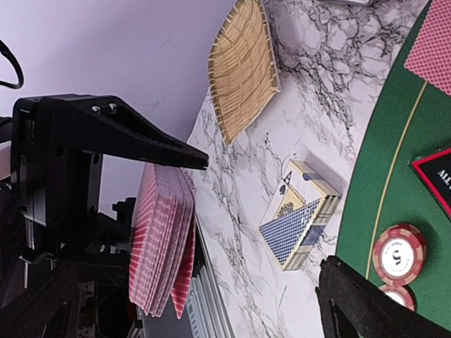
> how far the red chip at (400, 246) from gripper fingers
Roughly 0.147 meters.
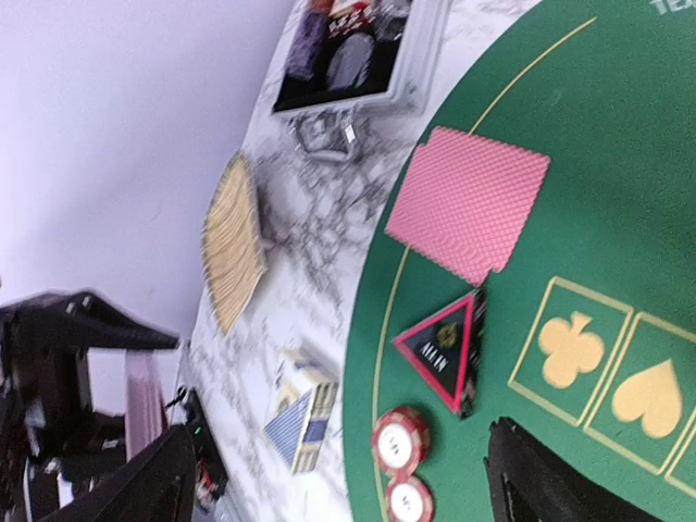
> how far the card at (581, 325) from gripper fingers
Roughly 0.118 meters.
